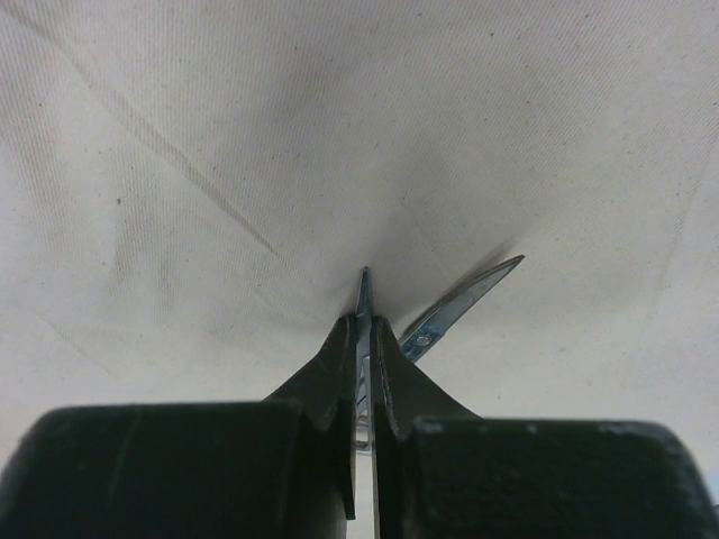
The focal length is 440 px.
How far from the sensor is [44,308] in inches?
5.58

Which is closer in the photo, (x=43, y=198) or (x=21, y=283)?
(x=43, y=198)

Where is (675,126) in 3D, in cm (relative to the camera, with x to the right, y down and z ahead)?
(6.8, -3.3, 9.7)

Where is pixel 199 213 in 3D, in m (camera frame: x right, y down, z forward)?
(-0.044, -0.016, 0.115)

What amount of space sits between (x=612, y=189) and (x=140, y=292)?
136 millimetres

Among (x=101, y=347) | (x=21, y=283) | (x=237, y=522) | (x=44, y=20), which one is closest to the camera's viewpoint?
(x=237, y=522)

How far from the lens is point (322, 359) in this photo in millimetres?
106

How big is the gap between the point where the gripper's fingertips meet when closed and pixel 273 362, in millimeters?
38

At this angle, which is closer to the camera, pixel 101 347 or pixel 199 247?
pixel 199 247

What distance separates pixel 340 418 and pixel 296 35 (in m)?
0.07

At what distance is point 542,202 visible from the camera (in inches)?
4.39

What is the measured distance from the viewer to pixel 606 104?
9.4 centimetres

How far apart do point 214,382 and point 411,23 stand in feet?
0.47

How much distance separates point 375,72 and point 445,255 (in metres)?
0.05

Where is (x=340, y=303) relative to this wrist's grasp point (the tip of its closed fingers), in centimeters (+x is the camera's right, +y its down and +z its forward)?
(-0.7, -0.9, -1.1)

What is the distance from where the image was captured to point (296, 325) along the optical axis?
146 mm

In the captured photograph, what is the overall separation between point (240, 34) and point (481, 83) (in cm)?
4.9

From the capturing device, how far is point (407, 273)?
5.09 inches

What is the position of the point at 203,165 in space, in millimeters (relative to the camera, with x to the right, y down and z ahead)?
(-39, -27, 105)

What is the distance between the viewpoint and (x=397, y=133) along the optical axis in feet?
0.33

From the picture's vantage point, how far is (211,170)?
10.6cm

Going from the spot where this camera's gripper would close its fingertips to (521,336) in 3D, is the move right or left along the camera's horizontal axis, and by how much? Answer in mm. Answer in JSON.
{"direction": "right", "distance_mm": 53}

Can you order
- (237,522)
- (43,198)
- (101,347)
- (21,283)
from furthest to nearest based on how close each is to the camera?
(101,347) > (21,283) > (43,198) > (237,522)

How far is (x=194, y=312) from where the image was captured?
0.14 meters

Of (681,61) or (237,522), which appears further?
(681,61)

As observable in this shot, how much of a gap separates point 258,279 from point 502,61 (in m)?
0.09

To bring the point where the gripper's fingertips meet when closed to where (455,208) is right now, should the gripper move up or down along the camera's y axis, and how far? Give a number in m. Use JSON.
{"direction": "up", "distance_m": 0.035}
